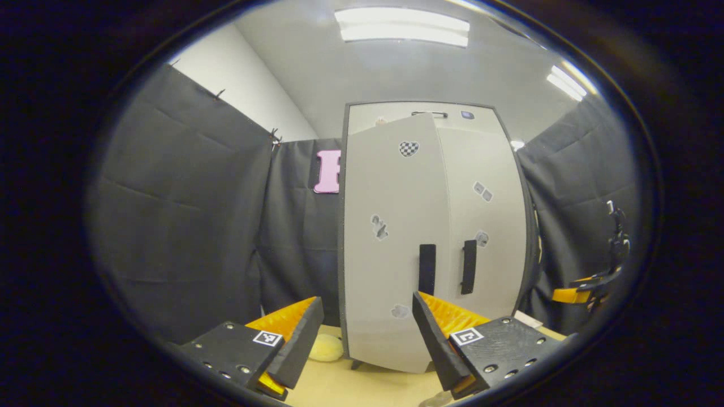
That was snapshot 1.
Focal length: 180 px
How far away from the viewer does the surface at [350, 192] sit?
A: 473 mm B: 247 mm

A

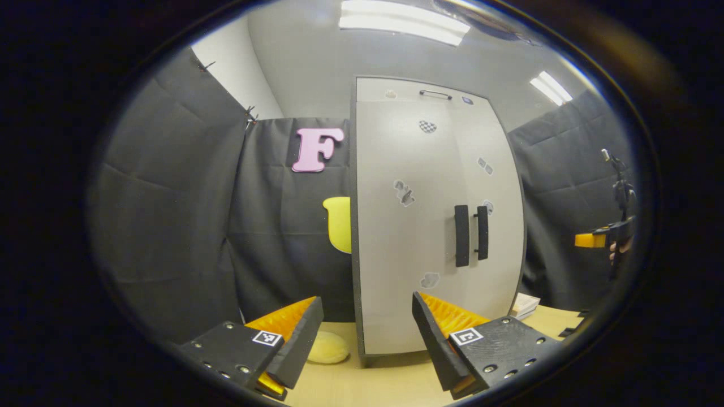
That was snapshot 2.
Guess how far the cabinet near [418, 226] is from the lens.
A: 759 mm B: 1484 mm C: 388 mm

C

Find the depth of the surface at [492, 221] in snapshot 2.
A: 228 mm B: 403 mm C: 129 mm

B

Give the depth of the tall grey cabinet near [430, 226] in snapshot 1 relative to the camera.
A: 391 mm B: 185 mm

A

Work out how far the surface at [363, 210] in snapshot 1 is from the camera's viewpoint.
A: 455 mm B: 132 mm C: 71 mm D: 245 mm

A

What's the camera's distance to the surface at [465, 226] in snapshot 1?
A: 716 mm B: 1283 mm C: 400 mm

C

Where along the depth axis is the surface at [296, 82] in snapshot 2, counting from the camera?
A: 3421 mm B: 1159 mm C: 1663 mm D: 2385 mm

C

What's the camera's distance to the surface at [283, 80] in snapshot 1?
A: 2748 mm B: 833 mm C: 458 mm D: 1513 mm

D

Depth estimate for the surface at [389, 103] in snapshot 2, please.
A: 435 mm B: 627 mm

A

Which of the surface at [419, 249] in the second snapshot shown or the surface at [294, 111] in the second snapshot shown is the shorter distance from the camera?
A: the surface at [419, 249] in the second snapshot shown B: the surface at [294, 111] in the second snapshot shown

A

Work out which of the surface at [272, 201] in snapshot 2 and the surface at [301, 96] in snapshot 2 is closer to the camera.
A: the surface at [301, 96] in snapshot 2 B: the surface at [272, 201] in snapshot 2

B

